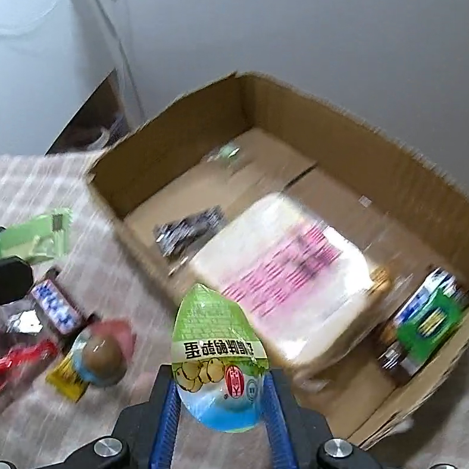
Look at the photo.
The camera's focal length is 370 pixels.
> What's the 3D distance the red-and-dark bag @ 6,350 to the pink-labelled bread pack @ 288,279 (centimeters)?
20.6 cm.
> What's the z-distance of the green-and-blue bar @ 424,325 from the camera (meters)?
0.183 m.
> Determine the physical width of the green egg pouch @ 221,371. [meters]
0.032 m.
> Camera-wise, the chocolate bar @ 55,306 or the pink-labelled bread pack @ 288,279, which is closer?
The pink-labelled bread pack.
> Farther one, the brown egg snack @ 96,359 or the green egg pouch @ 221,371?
The brown egg snack.
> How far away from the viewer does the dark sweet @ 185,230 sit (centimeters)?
26.2 cm.
